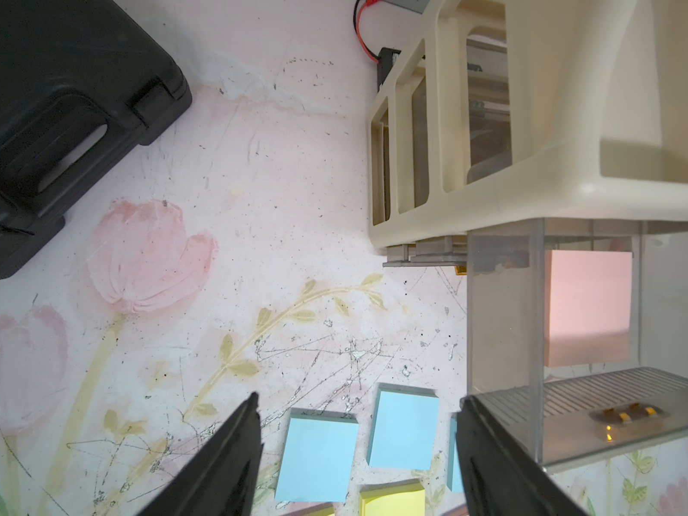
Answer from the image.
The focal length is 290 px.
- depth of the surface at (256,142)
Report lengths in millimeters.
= 324
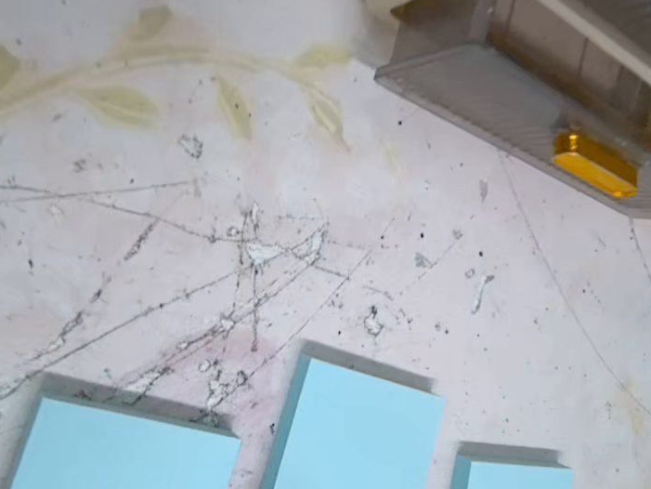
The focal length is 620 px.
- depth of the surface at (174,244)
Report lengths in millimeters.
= 241
